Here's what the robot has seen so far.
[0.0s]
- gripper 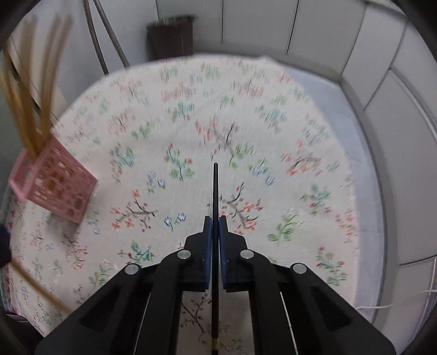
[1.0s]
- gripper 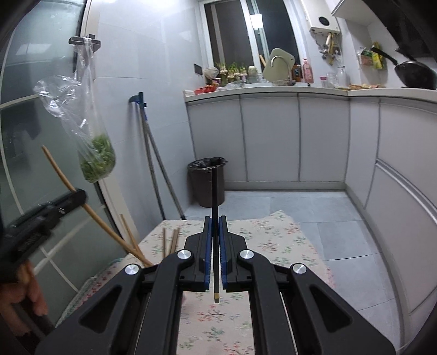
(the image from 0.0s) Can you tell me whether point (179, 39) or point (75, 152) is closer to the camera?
point (75, 152)
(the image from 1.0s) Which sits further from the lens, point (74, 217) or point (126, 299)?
point (74, 217)
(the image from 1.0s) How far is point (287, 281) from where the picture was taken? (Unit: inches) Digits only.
2.4
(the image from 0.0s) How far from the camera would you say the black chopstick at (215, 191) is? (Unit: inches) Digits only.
6.9
